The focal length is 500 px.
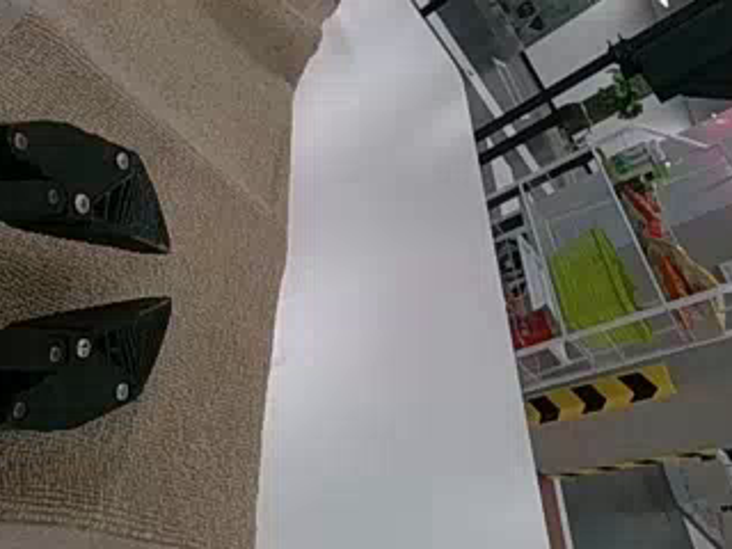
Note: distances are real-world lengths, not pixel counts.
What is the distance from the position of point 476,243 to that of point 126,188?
1.704ft

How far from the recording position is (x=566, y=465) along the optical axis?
2.649 m

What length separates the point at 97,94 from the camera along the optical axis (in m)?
0.232

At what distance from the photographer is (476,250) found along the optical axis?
62.3 centimetres

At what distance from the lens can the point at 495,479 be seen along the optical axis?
42.1 cm

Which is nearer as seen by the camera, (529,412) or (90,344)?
(90,344)

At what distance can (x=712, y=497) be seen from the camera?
6033 mm

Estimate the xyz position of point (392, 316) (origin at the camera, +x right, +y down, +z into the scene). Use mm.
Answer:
(20, 33, 388)

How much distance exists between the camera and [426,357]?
40.8 cm

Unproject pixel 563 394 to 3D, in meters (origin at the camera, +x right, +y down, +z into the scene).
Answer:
(0.837, 0.511, 2.153)

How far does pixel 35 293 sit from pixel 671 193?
2.477m

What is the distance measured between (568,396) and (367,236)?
79.21 inches

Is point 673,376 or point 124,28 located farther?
point 673,376

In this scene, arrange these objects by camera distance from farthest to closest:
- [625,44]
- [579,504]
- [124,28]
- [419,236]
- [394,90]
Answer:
[579,504] > [625,44] > [394,90] > [419,236] > [124,28]

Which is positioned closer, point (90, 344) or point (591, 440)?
point (90, 344)

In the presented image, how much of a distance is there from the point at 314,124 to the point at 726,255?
2.200 m

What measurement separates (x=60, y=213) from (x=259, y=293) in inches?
5.56

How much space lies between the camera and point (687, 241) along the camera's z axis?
216.1 cm

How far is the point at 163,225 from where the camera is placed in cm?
18.5

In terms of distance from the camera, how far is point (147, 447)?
0.189 m

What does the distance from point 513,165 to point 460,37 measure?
5.989 feet

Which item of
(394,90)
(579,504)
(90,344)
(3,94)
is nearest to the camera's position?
(90,344)

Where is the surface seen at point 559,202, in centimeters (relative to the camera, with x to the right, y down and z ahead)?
(83.8, -31.4, 220.5)
